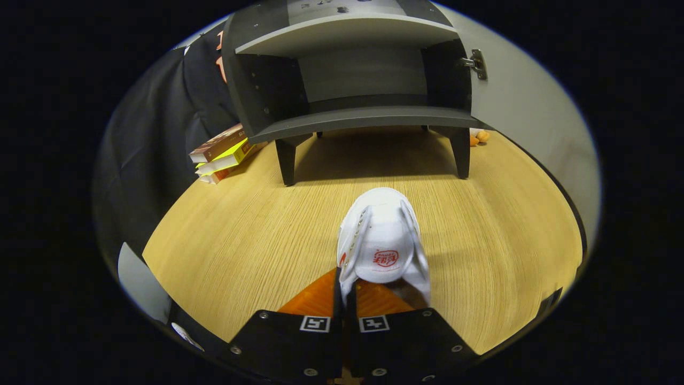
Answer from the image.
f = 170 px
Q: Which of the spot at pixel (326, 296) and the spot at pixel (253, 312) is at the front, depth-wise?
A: spot at pixel (326, 296)
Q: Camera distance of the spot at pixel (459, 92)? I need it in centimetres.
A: 19.1
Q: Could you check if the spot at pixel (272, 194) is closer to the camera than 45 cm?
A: Yes
